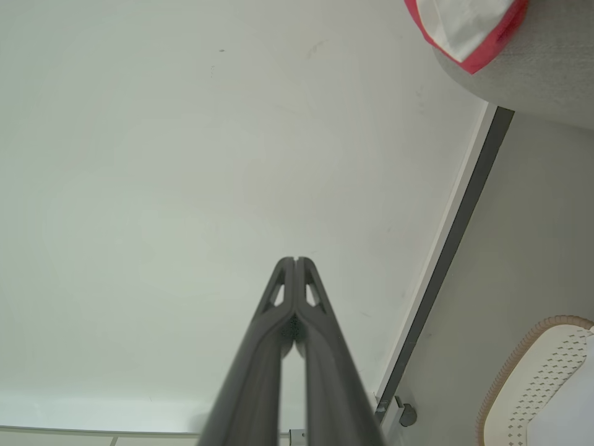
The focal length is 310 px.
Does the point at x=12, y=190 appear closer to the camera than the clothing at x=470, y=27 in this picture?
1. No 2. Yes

1. No

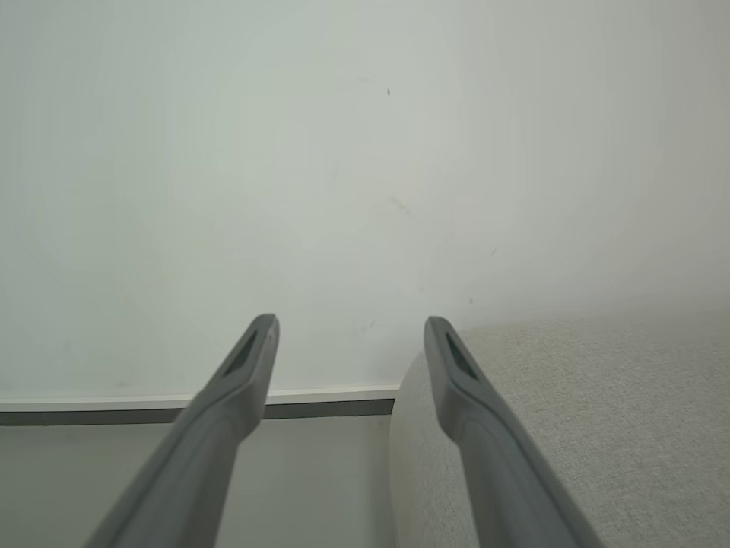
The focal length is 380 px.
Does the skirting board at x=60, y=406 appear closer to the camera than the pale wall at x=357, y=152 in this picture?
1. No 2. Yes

1. No

